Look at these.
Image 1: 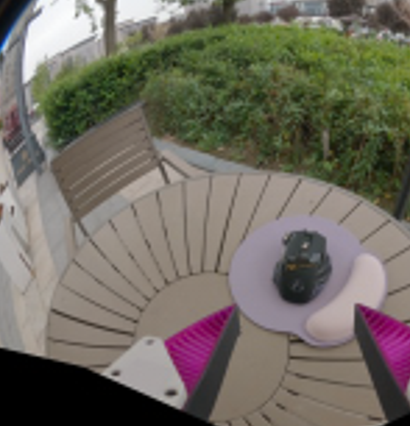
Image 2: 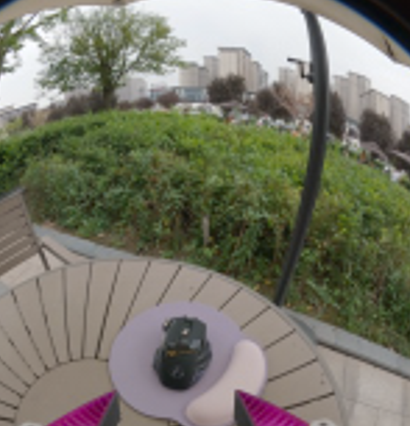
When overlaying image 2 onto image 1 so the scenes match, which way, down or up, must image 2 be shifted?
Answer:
up
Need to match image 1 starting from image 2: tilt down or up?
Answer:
down
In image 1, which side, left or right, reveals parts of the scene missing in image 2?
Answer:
left
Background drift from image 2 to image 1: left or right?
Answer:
right
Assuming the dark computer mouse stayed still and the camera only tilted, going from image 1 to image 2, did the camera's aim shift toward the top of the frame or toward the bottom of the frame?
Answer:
toward the top of the frame
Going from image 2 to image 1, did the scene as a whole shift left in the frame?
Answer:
no
